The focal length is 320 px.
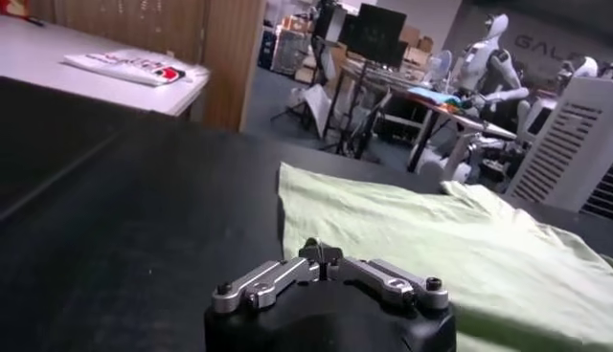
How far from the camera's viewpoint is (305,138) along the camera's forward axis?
126.17 inches

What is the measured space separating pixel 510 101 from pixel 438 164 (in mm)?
746

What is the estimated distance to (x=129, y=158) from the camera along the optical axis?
410 millimetres

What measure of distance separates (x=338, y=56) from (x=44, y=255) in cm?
452.6

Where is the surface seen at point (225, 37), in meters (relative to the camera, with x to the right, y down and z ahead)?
(-0.281, -0.482, 1.083)

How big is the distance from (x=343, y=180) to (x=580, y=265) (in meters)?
0.392

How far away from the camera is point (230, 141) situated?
545 mm

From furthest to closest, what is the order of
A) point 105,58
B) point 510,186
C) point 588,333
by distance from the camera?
point 510,186 → point 105,58 → point 588,333

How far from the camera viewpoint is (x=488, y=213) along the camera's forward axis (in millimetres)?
569

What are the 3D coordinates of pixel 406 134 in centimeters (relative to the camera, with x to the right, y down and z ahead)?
(132.5, -56.9, 417.3)

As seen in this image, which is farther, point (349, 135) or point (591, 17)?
point (591, 17)

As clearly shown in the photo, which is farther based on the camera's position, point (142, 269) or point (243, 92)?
point (243, 92)

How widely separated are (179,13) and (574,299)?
54.01 inches

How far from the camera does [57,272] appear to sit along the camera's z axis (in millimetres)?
235

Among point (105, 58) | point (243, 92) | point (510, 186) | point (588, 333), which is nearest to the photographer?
point (588, 333)

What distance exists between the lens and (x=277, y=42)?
241.90 inches

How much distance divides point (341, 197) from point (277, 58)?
20.454 ft

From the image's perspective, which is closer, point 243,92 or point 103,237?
point 103,237

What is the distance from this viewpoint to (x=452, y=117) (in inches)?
66.10

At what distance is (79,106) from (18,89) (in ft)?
0.317

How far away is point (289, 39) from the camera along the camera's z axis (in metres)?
5.979

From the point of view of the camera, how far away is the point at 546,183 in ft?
4.513

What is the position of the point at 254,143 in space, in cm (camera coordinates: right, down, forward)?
(-9.4, -6.1, 56.5)
